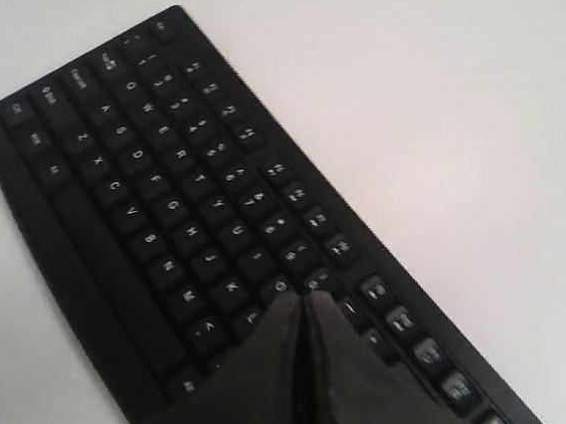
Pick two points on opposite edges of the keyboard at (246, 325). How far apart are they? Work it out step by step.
Actual size ~ 14.4 cm
Opposite edges: (134, 423), (363, 224)
Apparent size = sqrt((363 - 134)**2 + (423 - 224)**2) = 303 px
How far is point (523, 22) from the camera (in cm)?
31.3
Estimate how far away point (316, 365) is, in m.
0.084
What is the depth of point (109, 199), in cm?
26.3
